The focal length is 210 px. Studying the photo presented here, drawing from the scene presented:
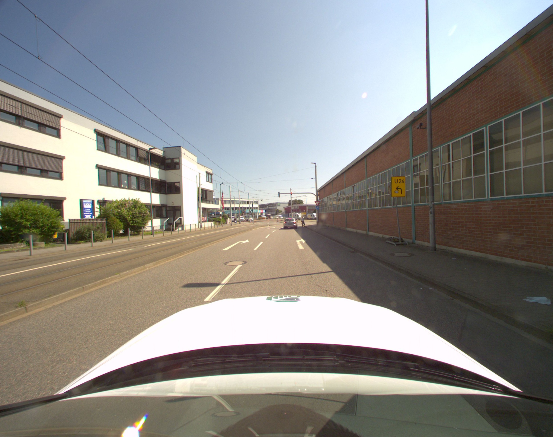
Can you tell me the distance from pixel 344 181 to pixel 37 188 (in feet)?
81.4

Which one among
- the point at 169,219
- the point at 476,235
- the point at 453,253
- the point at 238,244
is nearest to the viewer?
the point at 476,235

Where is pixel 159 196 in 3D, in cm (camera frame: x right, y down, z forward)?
(-1676, -284, 2881)

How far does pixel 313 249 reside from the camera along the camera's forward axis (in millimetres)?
9773

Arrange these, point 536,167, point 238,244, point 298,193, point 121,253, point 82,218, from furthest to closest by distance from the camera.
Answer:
1. point 298,193
2. point 82,218
3. point 238,244
4. point 121,253
5. point 536,167

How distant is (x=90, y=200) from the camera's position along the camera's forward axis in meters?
19.6

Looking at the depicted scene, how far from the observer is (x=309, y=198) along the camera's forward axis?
32838 millimetres

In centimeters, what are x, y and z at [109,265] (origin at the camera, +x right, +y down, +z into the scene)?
(-550, 154, 667)

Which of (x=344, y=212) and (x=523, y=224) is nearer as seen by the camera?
(x=523, y=224)

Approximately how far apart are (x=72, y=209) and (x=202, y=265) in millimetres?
19293

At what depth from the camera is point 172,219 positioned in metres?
29.7

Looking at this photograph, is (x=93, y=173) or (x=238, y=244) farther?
(x=93, y=173)

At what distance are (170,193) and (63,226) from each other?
22.4 metres

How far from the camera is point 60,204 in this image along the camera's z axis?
57.0ft

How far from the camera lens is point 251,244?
39.4 ft

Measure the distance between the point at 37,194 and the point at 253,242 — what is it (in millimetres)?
17488

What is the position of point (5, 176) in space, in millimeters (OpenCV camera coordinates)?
(-18914, -2765, 14259)

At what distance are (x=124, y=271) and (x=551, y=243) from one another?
1040 centimetres

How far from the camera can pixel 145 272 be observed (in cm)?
619

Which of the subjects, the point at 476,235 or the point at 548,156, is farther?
the point at 476,235

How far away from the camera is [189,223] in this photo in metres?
31.6

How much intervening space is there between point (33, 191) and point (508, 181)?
26.6 meters

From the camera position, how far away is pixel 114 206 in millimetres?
19522
